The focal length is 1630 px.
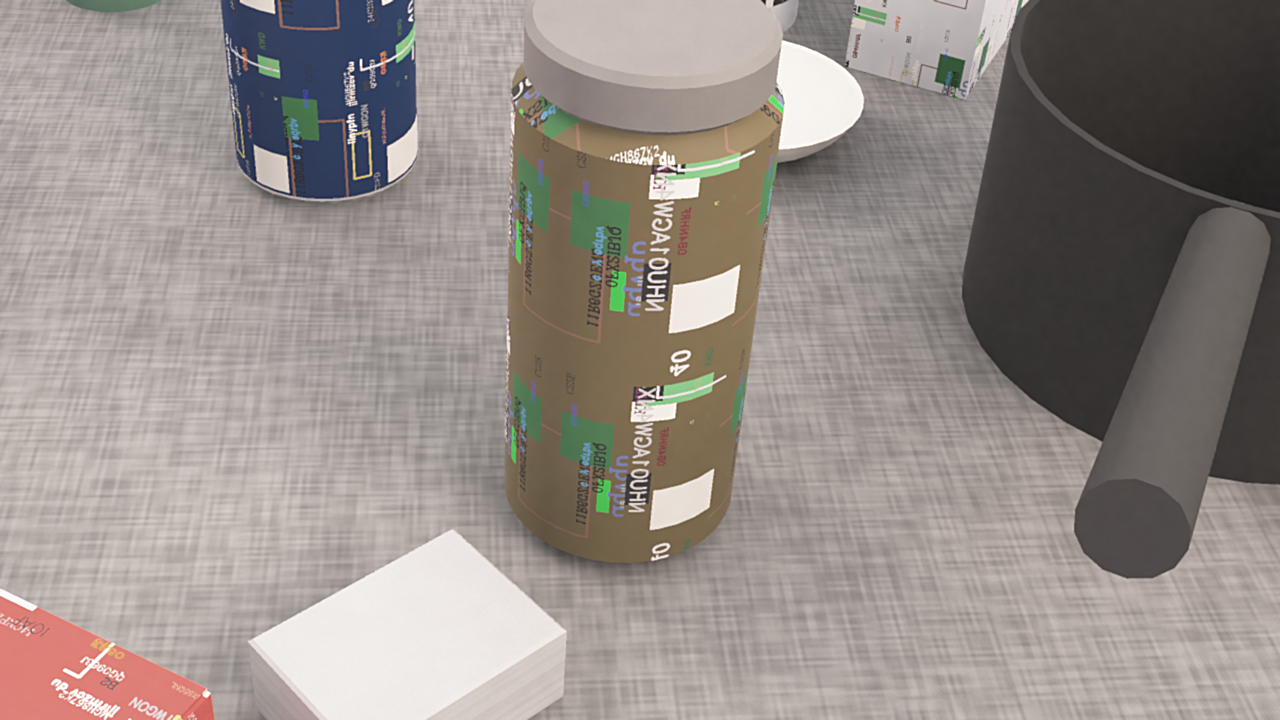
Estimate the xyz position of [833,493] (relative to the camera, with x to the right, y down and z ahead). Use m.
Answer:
(0.057, 0.040, 0.485)

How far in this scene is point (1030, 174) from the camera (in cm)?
49.7

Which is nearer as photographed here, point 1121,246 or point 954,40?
point 1121,246

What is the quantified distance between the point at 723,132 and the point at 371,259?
0.720ft

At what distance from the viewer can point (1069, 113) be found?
0.59 metres

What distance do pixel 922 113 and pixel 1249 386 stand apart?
0.23 metres

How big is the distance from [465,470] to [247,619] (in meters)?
0.08

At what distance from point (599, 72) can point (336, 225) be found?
0.24m

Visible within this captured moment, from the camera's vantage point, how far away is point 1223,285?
0.40 m

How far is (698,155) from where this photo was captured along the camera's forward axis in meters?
0.37

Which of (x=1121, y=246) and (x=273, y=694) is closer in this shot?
(x=273, y=694)

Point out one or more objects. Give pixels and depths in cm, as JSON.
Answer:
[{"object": "block", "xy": [414, 646], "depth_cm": 39.4}]

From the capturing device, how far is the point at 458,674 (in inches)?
15.27

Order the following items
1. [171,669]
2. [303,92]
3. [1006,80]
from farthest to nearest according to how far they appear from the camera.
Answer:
[303,92] → [1006,80] → [171,669]

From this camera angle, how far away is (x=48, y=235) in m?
0.56

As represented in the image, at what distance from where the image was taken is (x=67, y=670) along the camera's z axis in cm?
37.2

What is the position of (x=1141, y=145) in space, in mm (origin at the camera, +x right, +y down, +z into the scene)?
(188, -81, 613)

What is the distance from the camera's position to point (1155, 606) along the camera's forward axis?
45.7 centimetres
